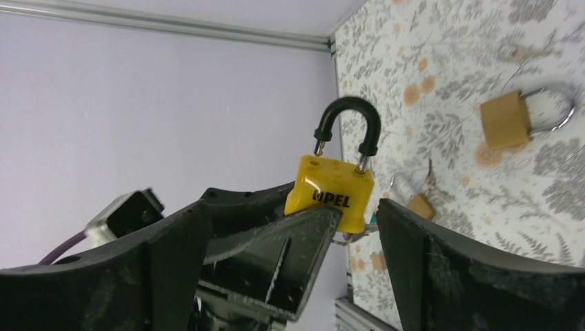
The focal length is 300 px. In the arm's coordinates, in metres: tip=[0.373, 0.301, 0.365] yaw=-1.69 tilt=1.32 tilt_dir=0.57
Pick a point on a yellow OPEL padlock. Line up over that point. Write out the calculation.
Yellow OPEL padlock: at (334, 183)
Spot straight below the gripper: (354, 201)
Error right in the picture ≈ -0.004 m
Error up in the picture ≈ 0.011 m
Picture right, in the arm's axes = (cos(yaw), sin(yaw)) = (cos(-1.69), sin(-1.69)) = (-0.119, -0.993)
Picture up, in the arm's axes = (-sin(yaw), cos(yaw)) = (0.993, -0.119)
Move = error right × picture right + error up × picture up = -0.004 × (-0.119, -0.993) + 0.011 × (0.993, -0.119) = (0.011, 0.003) m
New position = tip + move = (0.373, 0.301) + (0.011, 0.003) = (0.384, 0.304) m
Distance to move = √(0.011² + 0.003²) = 0.011 m
Lined up to begin with (within 0.02 m)? 0.011 < 0.02, so yes
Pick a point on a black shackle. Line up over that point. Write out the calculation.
Black shackle: at (350, 103)
Spot straight below the gripper: (354, 201)
Error right in the picture ≈ 0.001 m
Error up in the picture ≈ 0.053 m
Picture right, in the arm's axes = (cos(yaw), sin(yaw)) = (cos(-1.69), sin(-1.69)) = (-0.119, -0.993)
Picture up, in the arm's axes = (-sin(yaw), cos(yaw)) = (0.993, -0.119)
Move = error right × picture right + error up × picture up = 0.001 × (-0.119, -0.993) + 0.053 × (0.993, -0.119) = (0.053, -0.007) m
New position = tip + move = (0.373, 0.301) + (0.053, -0.007) = (0.426, 0.294) m
Distance to move = √(0.053² + (-0.007)²) = 0.053 m
Lined up to begin with (within 0.02 m)? 0.053 ≥ 0.02, so no
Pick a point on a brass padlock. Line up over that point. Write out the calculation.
Brass padlock: at (508, 130)
Spot straight below the gripper: (354, 201)
Error right in the picture ≈ -0.111 m (as if seen from straight overhead; perspective puts the point's pixel right of the landing spot)
Error up in the picture ≈ 0.058 m
Picture right, in the arm's axes = (cos(yaw), sin(yaw)) = (cos(-1.69), sin(-1.69)) = (-0.119, -0.993)
Picture up, in the arm's axes = (-sin(yaw), cos(yaw)) = (0.993, -0.119)
Move = error right × picture right + error up × picture up = -0.111 × (-0.119, -0.993) + 0.058 × (0.993, -0.119) = (0.071, 0.103) m
New position = tip + move = (0.373, 0.301) + (0.071, 0.103) = (0.444, 0.404) m
Distance to move = √(0.071² + 0.103²) = 0.125 m
Lined up to begin with (within 0.02 m)? 0.125 ≥ 0.02, so no
